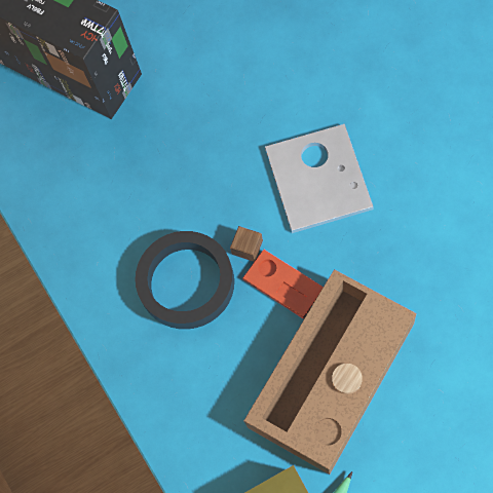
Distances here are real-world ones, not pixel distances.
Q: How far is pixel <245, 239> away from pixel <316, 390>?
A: 7.2 in
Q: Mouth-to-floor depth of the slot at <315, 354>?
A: 1.5 in
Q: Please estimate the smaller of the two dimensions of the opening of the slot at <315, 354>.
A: 1.1 in
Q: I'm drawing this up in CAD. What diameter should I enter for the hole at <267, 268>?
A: 0.8 in
